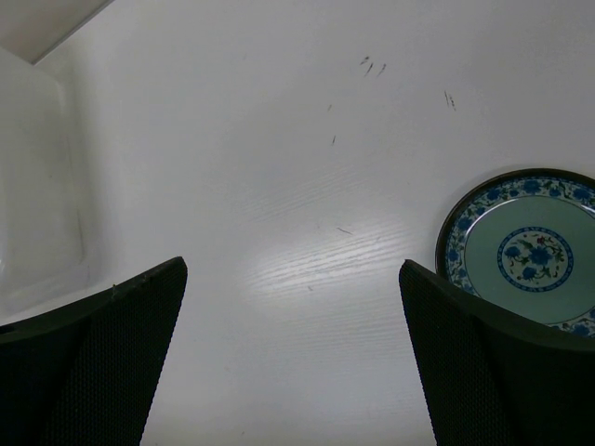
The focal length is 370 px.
<question>how far away is the spot at pixel (333, 387) from the camera in this shot
(in centimeters) Number only.</question>
<answer>37.0</answer>
<question>how far away is the spot at pixel (557, 175) from the camera in this shot
(in centimeters) Number only.</question>
<answer>28.7</answer>
<question>closest to cam between the spot at pixel (396, 92) and the spot at pixel (225, 264)?</question>
<answer>spot at pixel (396, 92)</answer>
